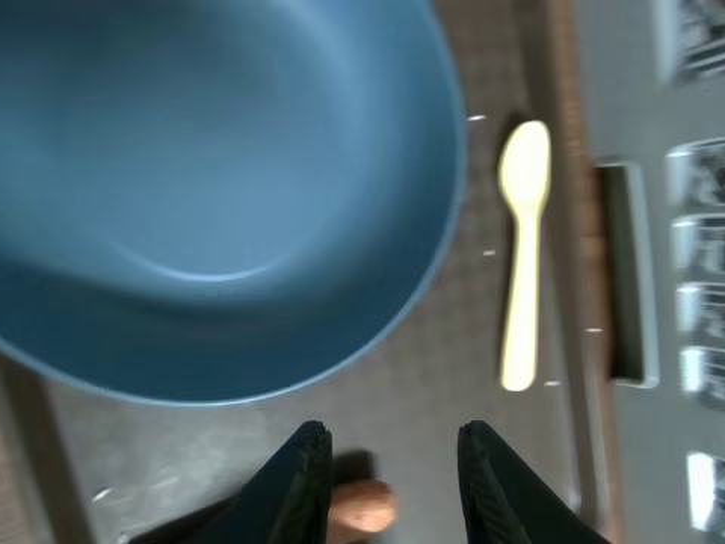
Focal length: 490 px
more distant of point column 422, row 355 / point column 165, row 221: point column 422, row 355
more distant of point column 203, row 438 / point column 49, row 322: point column 203, row 438
more distant of point column 481, row 503 / point column 621, row 197: point column 621, row 197
